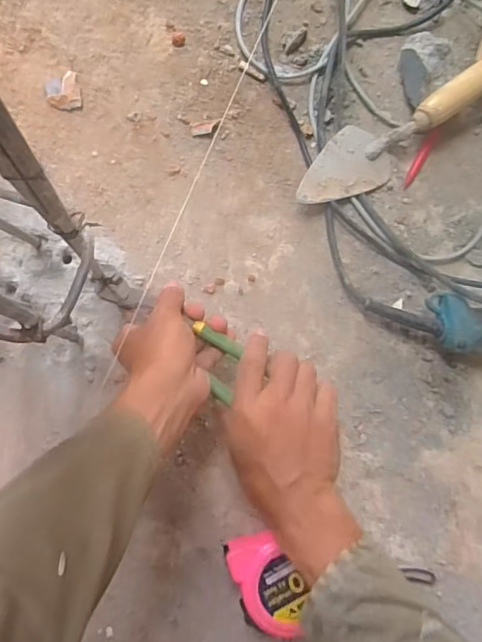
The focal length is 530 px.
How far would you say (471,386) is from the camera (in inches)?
23.10

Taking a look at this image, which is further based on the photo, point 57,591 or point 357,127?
point 357,127

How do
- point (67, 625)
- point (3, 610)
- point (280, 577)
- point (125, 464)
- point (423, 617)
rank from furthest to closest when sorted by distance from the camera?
point (280, 577) > point (423, 617) > point (125, 464) > point (67, 625) > point (3, 610)

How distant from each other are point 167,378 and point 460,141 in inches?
16.83

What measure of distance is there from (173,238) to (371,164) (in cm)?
23.2

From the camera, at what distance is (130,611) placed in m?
0.54

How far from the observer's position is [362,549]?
402 millimetres

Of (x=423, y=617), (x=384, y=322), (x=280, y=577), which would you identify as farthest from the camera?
(x=384, y=322)

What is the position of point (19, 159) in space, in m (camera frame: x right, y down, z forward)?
(-0.089, -0.065, 0.200)

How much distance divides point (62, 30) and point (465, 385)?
0.58 metres

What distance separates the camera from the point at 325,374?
56.9 centimetres

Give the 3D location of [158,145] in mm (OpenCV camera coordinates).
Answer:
(-89, -190, 540)

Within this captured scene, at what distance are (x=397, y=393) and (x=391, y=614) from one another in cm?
23.7

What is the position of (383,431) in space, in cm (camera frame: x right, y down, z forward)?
(14.5, 10.7, 57.6)

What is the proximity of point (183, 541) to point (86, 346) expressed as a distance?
0.21 m

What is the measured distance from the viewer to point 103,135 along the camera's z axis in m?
0.53

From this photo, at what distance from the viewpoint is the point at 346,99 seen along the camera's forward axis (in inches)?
22.39

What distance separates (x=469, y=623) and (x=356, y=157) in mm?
480

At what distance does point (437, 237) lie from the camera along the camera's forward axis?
22.89 inches

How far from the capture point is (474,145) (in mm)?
586

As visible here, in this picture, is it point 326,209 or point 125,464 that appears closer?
point 125,464

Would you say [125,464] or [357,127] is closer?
[125,464]

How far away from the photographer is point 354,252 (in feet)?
1.86
